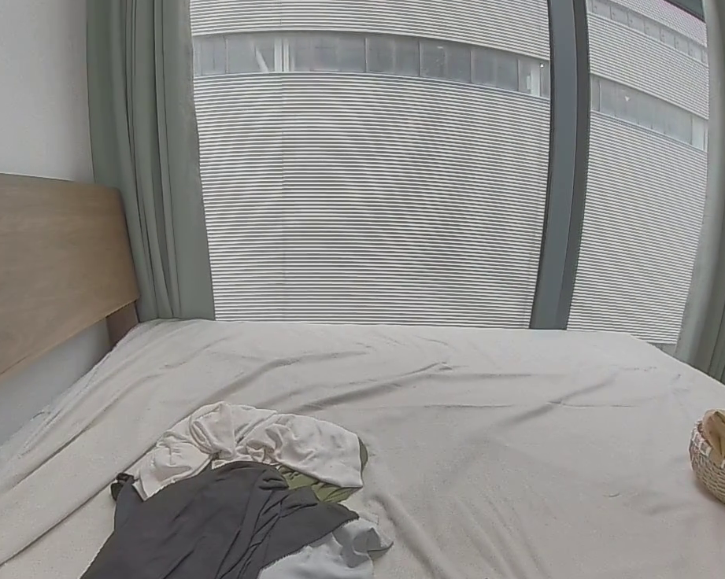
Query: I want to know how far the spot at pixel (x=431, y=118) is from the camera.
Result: The spot at pixel (x=431, y=118) sits about 154.2cm away.
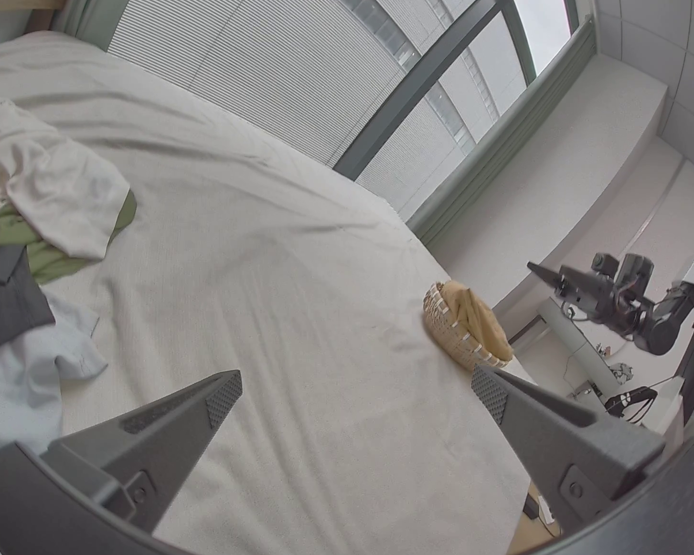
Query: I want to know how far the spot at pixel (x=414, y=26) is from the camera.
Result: The spot at pixel (x=414, y=26) sits about 89.8cm away.
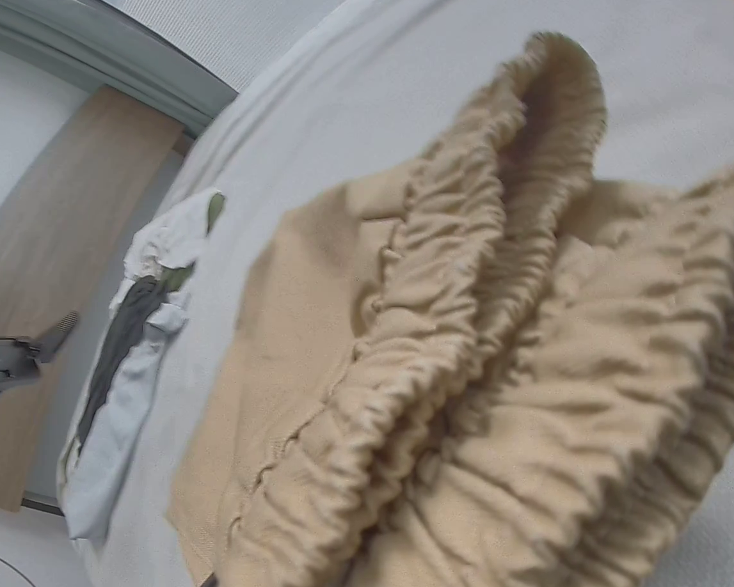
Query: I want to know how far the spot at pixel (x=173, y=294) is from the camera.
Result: The spot at pixel (x=173, y=294) sits about 43.7cm away.
